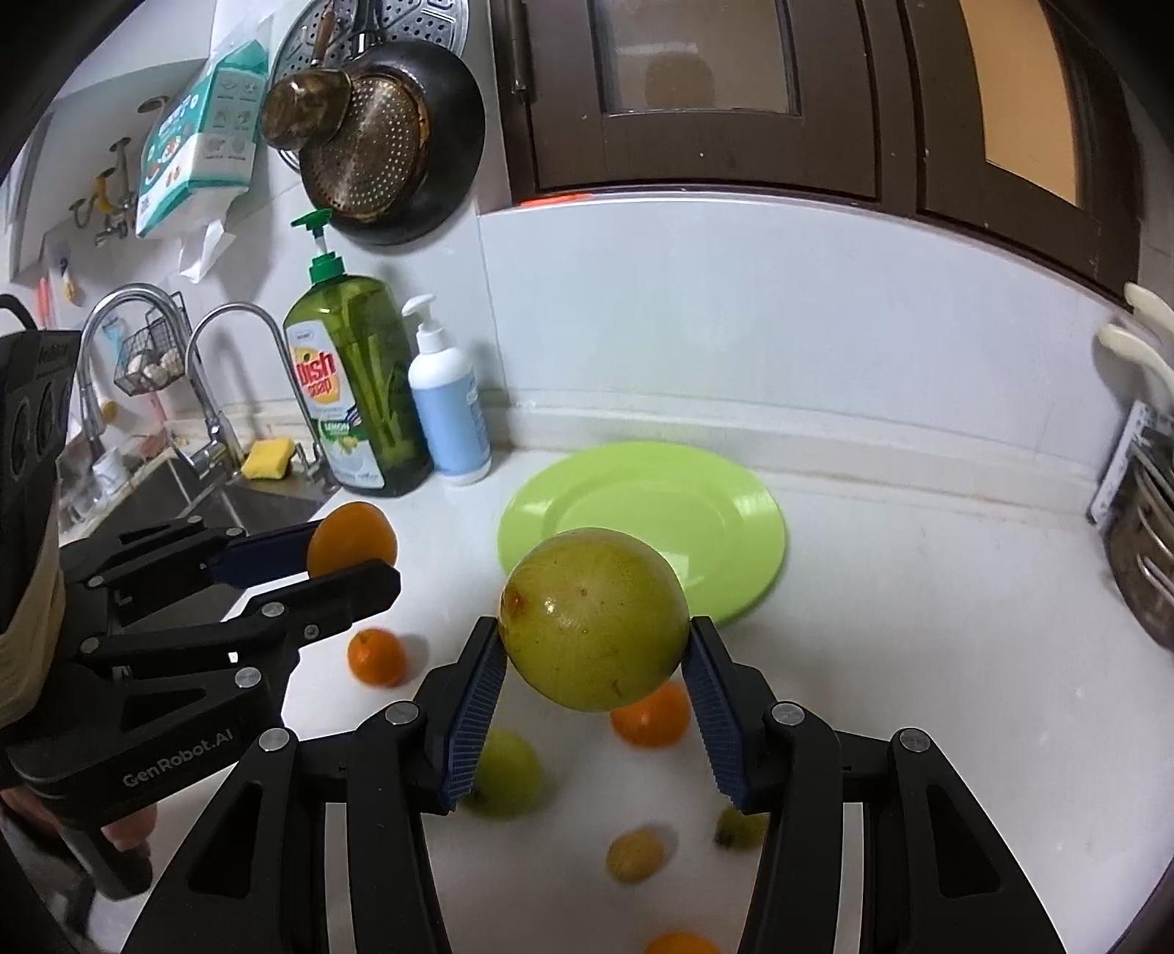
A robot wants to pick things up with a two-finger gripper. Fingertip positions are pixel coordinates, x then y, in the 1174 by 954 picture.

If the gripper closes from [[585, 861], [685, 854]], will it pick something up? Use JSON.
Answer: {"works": true}

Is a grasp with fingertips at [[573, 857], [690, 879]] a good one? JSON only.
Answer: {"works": true}

